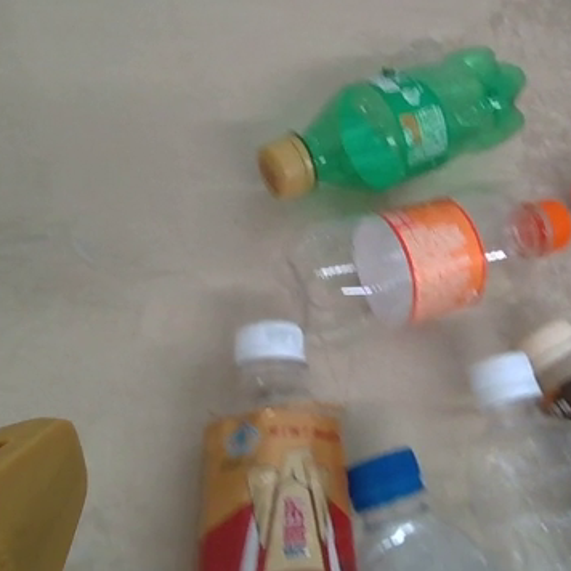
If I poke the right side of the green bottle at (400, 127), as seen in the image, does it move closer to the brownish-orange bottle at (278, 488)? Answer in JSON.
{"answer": "yes"}
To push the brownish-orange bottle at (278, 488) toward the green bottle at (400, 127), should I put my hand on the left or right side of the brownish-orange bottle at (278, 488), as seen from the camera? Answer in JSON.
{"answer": "left"}
